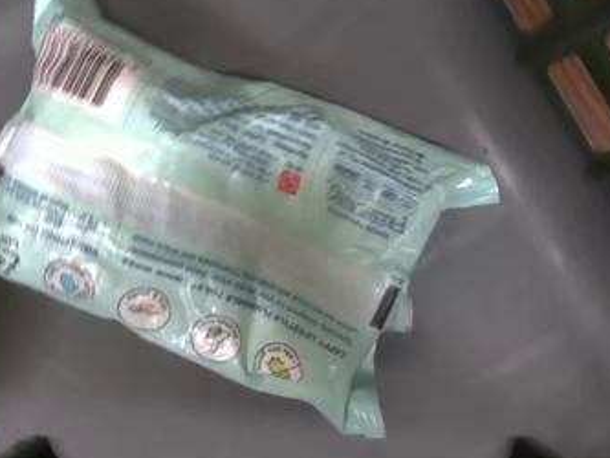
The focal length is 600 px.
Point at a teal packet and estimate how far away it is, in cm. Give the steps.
Position in the image: (209, 206)
Edge pixels: (147, 337), (270, 83)
Size in the image = √((270 - 147)² + (337 - 83)²) = 282 px
Actual size ≈ 7.3 cm
Distance from the camera = focal length × actual size / size in the image = 600 × 7.3 / 282 = 15.5 cm
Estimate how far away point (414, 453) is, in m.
0.178
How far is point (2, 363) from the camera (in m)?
0.177
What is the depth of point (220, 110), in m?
0.145
